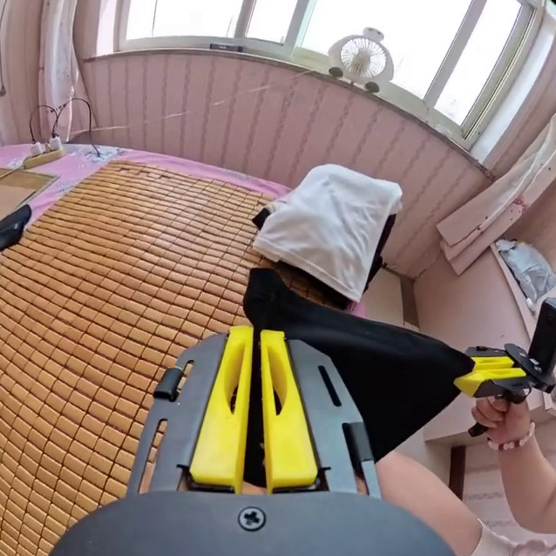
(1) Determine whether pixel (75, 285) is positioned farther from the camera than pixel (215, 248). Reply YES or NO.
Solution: NO
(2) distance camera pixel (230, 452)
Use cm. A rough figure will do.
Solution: ~6 centimeters
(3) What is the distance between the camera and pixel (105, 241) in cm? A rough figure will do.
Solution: ~50 centimeters
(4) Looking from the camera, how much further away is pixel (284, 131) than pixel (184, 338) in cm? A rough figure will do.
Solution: ~76 centimeters
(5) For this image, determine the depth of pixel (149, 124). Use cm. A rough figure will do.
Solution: ~122 centimeters
